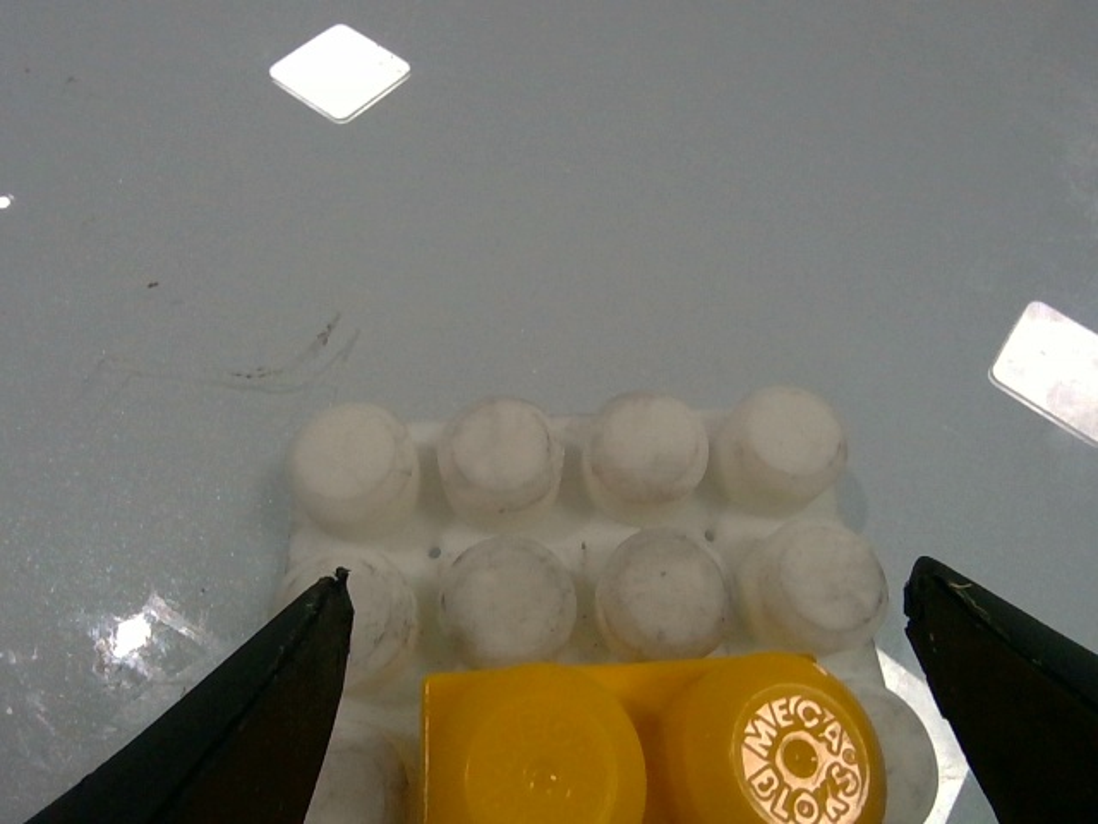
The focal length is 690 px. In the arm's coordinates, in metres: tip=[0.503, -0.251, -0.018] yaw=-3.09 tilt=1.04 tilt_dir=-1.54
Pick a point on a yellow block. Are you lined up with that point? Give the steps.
Yellow block: pixel (752, 737)
Where the gripper would land if lowered vertically: (586, 615)
Offset right in the picture ≈ 0.017 m
Offset up in the picture ≈ -0.024 m
Picture right, in the arm's axes = (cos(yaw), sin(yaw)) = (cos(-3.09), sin(-3.09)) = (-0.999, -0.052)
Picture up, in the arm's axes = (-sin(yaw), cos(yaw)) = (0.052, -0.999)
Move = offset right × picture right + offset up × picture up = 0.017 × (-0.999, -0.052) + (-0.024) × (0.052, -0.999) = (-0.018, 0.023) m
Target = tip + move = (0.503, -0.251) + (-0.018, 0.023) = (0.485, -0.228) m
Distance to move = √((-0.018)² + 0.023²) = 0.029 m
Lined up (within 0.02 m)? 0.029 ≥ 0.02, so no
